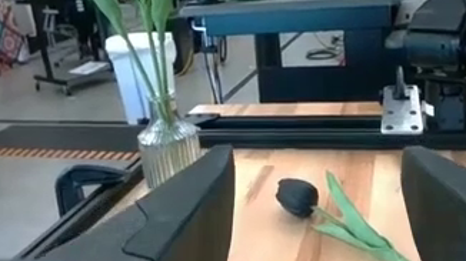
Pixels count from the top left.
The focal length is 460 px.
How far are the gripper fingertips from the dark tulip located at (298, 197) (inches)? Reply in plain English.

The dark tulip located at (298, 197) lies roughly 13.3 inches from the fingertips.

